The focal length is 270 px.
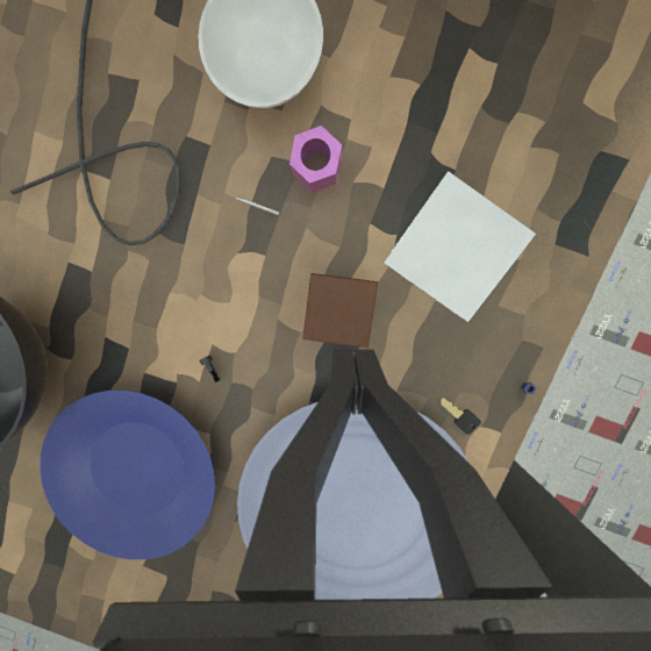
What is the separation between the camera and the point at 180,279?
25.4 cm

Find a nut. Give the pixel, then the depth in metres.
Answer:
[309, 147], 0.225 metres

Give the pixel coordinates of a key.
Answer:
[462,417]

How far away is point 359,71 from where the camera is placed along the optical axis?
0.745 feet

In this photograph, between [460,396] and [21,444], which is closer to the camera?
[460,396]

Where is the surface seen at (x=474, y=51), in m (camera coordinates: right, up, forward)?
(0.123, 0.225, 0.221)

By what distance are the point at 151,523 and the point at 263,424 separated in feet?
0.51

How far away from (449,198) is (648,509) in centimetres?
189.7

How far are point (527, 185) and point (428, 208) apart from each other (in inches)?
3.37

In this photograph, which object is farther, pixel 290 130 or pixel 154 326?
pixel 154 326

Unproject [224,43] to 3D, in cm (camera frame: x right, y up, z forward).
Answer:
(-8.2, 23.1, 22.0)

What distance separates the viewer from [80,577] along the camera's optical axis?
0.965ft

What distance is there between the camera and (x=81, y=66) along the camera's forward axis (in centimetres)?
23.5

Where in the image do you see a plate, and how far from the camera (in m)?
[353, 515], 0.266 m

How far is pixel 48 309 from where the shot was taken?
0.864 feet

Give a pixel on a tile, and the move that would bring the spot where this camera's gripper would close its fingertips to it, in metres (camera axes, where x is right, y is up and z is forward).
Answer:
[458,247], offset (0.104, 0.086, 0.108)

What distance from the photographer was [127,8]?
231 millimetres

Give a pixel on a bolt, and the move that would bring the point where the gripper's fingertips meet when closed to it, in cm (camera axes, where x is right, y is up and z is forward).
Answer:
[209, 366], offset (-12.1, -2.1, 12.6)

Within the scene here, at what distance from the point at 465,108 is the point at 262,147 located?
176 millimetres

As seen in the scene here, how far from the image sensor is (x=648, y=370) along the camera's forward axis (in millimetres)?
1138

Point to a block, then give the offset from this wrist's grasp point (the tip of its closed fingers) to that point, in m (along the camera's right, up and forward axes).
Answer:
(340, 310), offset (-0.002, 0.028, 0.073)

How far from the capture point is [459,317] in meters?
0.24
